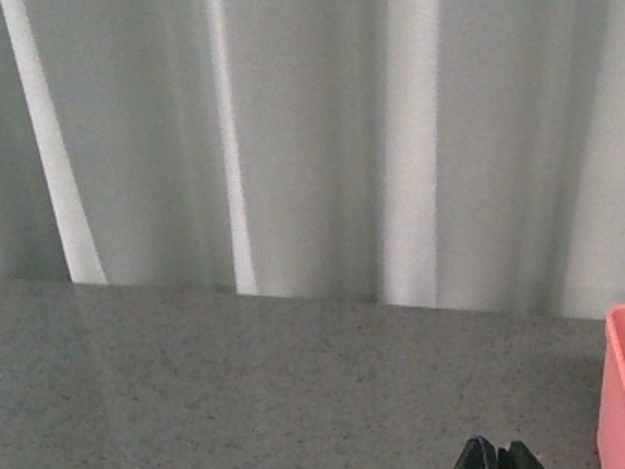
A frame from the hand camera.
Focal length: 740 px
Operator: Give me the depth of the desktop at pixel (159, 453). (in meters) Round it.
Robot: 0.51 m.
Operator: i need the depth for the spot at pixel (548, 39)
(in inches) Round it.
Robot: 21 in.
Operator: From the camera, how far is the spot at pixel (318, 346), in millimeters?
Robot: 610 mm.
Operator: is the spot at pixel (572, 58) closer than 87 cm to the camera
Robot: Yes.
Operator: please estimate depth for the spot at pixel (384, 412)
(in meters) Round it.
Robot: 0.53 m.
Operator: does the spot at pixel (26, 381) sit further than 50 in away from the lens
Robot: No.
